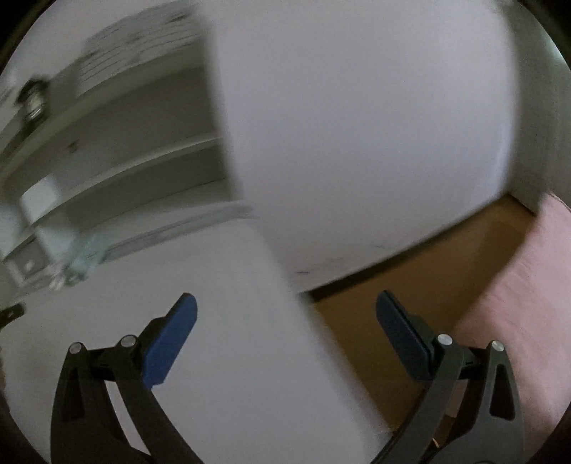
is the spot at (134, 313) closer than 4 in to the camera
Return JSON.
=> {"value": false}
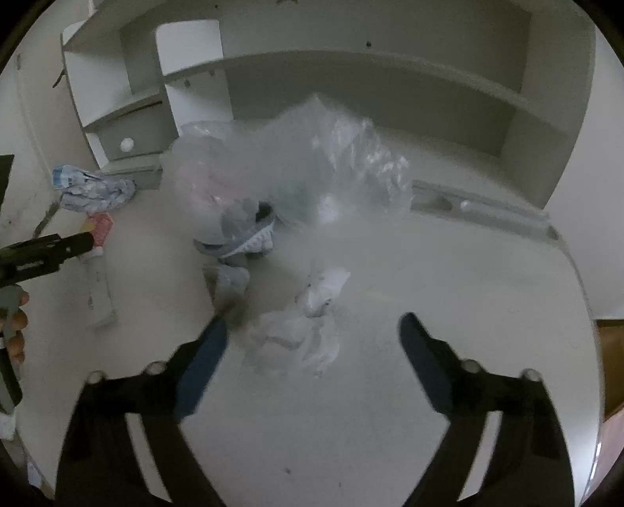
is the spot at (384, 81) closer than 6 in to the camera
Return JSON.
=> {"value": false}
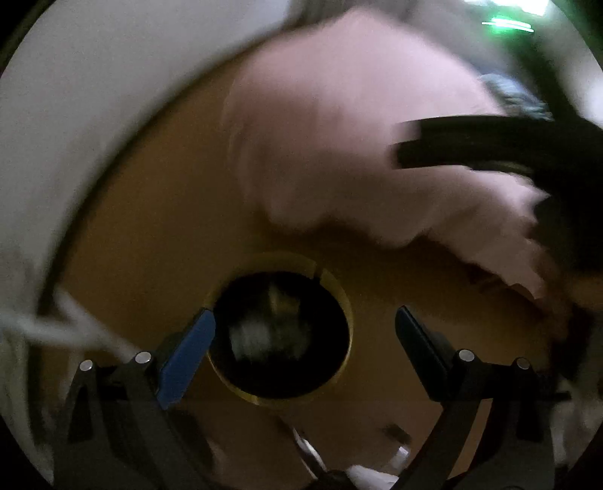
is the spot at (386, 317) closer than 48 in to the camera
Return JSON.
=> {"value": true}
